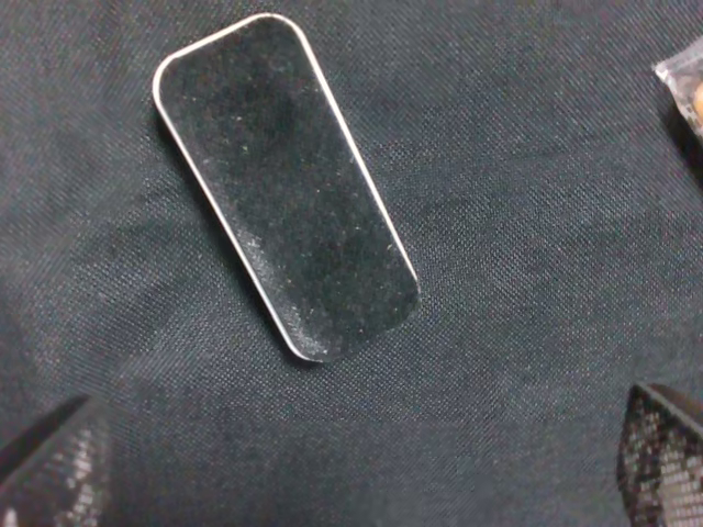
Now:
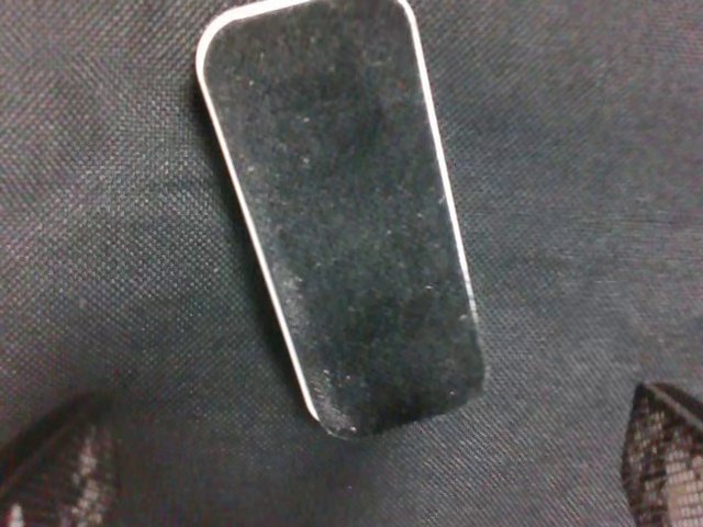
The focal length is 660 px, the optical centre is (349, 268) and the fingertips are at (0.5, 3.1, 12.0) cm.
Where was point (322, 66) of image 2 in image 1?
[242, 78]
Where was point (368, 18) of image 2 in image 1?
[267, 38]
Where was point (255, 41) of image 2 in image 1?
[191, 69]
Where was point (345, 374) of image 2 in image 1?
[309, 308]
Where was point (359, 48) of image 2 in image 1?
[266, 60]
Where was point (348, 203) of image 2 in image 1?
[283, 174]
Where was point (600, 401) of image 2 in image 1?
[524, 308]
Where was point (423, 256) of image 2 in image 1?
[348, 204]
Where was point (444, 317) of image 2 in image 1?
[375, 249]
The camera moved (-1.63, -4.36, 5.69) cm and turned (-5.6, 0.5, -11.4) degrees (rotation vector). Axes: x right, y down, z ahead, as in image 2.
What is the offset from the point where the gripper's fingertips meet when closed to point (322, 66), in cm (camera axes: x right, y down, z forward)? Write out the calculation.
Same point in image 1: (242, 78)
Lens distortion: small
Without the rotation = (242, 78) rotated by (5.6, -0.5, 11.4) degrees = (280, -13)
Shift in y = -13 - 66 = -79 px
Pixels from centre = -13 - 268 = -281 px
Depth = (focal length * move down - pixels from centre * move ahead) / shift = (660 * (-4.36) - (-281) * 5.69) / (-79) = (-2877.6 - (-1598.89)) / (-79) = -1278.71 / (-79) = 16.2 cm
Right of the camera = (x - centre x) * depth / focal length = (322 - 349) * 16.2 / 660 = -0.7 cm
Down from the camera = (y - centre y) * depth / focal length = (66 - 268) * 16.2 / 660 = -5.0 cm
Offset = (right, down, depth) - fingertips = (-0.7, -5.0, 16.2) - (0.5, 3.1, 12.0) = (-1.2, -8.1, 4.2) cm
Would closing now pinch that exact spot? no
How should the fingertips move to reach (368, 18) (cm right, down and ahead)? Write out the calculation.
Same point in image 1: (267, 38)
Lens distortion: small
Without the rotation = (267, 38) rotated by (5.6, -0.5, 11.4) degrees = (313, -50)
Shift in y = -50 - 18 = -68 px
Pixels from centre = -50 - 268 = -318 px
Depth = (focal length * move down - pixels from centre * move ahead) / shift = (660 * (-4.36) - (-318) * 5.69) / (-68) = (-2877.6 - (-1809.42)) / (-68) = -1068.18 / (-68) = 15.7 cm
Right of the camera = (x - centre x) * depth / focal length = (368 - 349) * 15.7 / 660 = 0.5 cm
Down from the camera = (y - centre y) * depth / focal length = (18 - 268) * 15.7 / 660 = -5.9 cm
Offset = (right, down, depth) - fingertips = (0.5, -5.9, 15.7) - (0.5, 3.1, 12.0) = (0.0, -9.0, 3.7) cm
Would closing now pinch that exact spot? no
